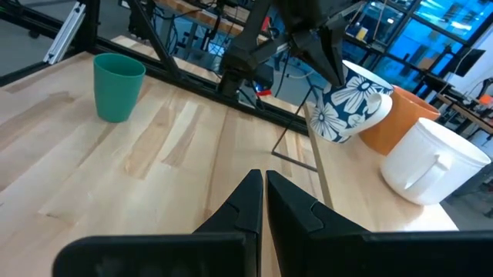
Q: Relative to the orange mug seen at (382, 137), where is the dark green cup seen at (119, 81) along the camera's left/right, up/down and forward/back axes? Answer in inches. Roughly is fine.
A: Left 17 inches; up 3 inches; back 1 inch
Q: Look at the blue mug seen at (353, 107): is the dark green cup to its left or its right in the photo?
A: Left
